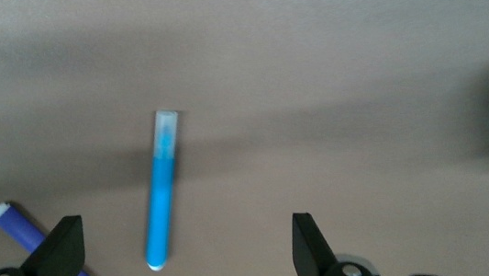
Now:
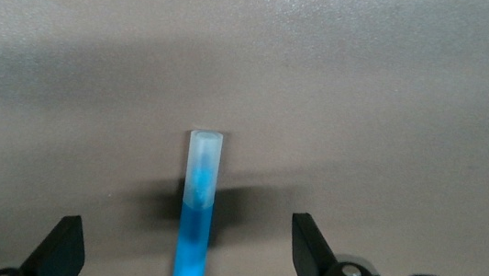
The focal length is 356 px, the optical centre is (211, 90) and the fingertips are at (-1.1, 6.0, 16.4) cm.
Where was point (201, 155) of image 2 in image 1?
[163, 127]
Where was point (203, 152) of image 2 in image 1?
[164, 124]
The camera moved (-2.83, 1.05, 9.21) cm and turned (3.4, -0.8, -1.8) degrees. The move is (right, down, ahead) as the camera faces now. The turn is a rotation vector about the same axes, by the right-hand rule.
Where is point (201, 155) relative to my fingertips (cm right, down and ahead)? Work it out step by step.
In image 1: (163, 127)
Lens distortion: small
Corrected for the turn = (163, 127) rotated by (-3.4, 0.8, 1.8) degrees = (166, 147)
Shift in x = 166 - 201 = -35 px
Pixels from centre = 166 - 211 = -45 px
Depth = (focal length × move right - pixels from centre × move ahead) / shift = (356 × (-2.83) - (-45) × 9.21) / (-35) = (-1007.48 - (-414.45)) / (-35) = -593.03 / (-35) = 16.9 cm
Right of the camera = (x - centre x) × depth / focal length = (201 - 211) × 16.9 / 356 = -0.5 cm
Down from the camera = (y - centre y) × depth / focal length = (155 - 90) × 16.9 / 356 = 3.1 cm
From the fingertips = (right, down, depth) - fingertips = (-0.5, 3.1, 16.9) - (-1.1, 6.0, 16.4) = (0.6, -2.9, 0.5) cm
Is that point where the fingertips would close? no
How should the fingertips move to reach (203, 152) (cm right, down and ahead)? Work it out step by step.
In image 1: (164, 124)
Lens distortion: small
Corrected for the turn = (164, 124) rotated by (-3.4, 0.8, 1.8) degrees = (167, 144)
Shift in x = 167 - 203 = -36 px
Pixels from centre = 167 - 211 = -44 px
Depth = (focal length × move right - pixels from centre × move ahead) / shift = (356 × (-2.83) - (-44) × 9.21) / (-36) = (-1007.48 - (-405.24)) / (-36) = -602.24 / (-36) = 16.7 cm
Right of the camera = (x - centre x) × depth / focal length = (203 - 211) × 16.7 / 356 = -0.4 cm
Down from the camera = (y - centre y) × depth / focal length = (152 - 90) × 16.7 / 356 = 2.9 cm
From the fingertips = (right, down, depth) - fingertips = (-0.4, 2.9, 16.7) - (-1.1, 6.0, 16.4) = (0.7, -3.1, 0.3) cm
Is that point where the fingertips would close? no
